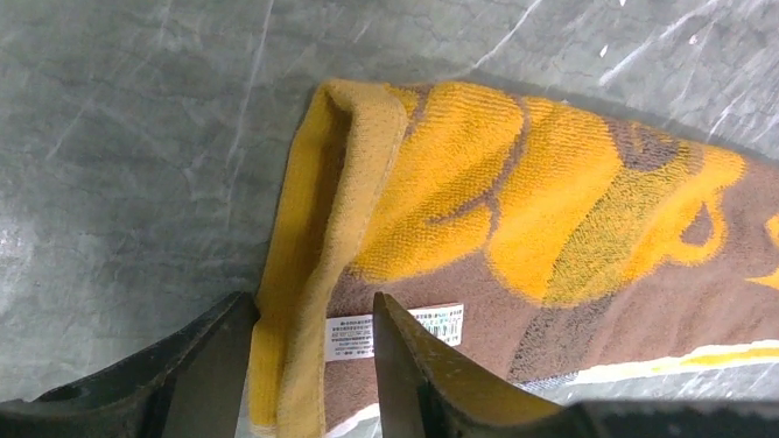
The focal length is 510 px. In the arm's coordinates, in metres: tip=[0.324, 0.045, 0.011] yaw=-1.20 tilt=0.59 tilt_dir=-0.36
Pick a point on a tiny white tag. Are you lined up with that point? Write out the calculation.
Tiny white tag: pixel (346, 330)
Spot straight below the gripper: (309, 299)
Offset right in the picture ~ 0.015 m
Offset up in the picture ~ -0.017 m
Picture right, in the arm's axes = (cos(yaw), sin(yaw)) = (cos(-1.20), sin(-1.20)) = (0.362, -0.932)
Picture up, in the arm's axes = (-sin(yaw), cos(yaw)) = (0.932, 0.362)
Move = offset right * picture right + offset up * picture up = 0.015 * (0.362, -0.932) + (-0.017) * (0.932, 0.362) = (-0.010, -0.020) m
Target = tip + move = (0.324, 0.045) + (-0.010, -0.020) = (0.314, 0.025) m
Distance to move = sqrt((-0.010)**2 + (-0.020)**2) = 0.022 m
Lined up (within 0.02 m)? 0.022 >= 0.02, so no
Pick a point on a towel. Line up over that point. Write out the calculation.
Towel: pixel (617, 242)
Spot straight below the gripper: (309, 299)
Offset right in the picture ~ 0.142 m
Offset up in the picture ~ -0.011 m, after correcting for the viewing angle (in raw pixels, the point is above the landing spot)
Picture right, in the arm's axes = (cos(yaw), sin(yaw)) = (cos(-1.20), sin(-1.20)) = (0.362, -0.932)
Picture up, in the arm's axes = (-sin(yaw), cos(yaw)) = (0.932, 0.362)
Move = offset right * picture right + offset up * picture up = 0.142 * (0.362, -0.932) + (-0.011) * (0.932, 0.362) = (0.041, -0.136) m
Target = tip + move = (0.324, 0.045) + (0.041, -0.136) = (0.365, -0.091) m
Distance to move = sqrt(0.041**2 + (-0.136)**2) = 0.142 m
Lined up to begin with (within 0.02 m)? 0.142 >= 0.02, so no
